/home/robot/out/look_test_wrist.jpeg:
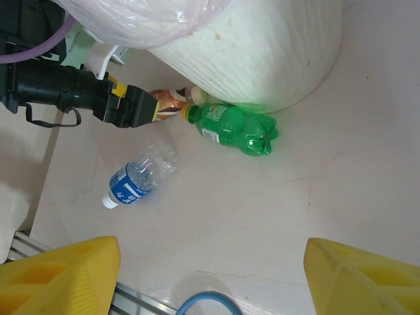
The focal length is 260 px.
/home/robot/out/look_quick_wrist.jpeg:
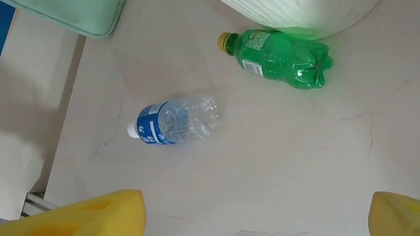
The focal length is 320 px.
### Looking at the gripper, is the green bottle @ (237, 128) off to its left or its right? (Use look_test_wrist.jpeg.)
right

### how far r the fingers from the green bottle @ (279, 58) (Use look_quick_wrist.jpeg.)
28.8 centimeters

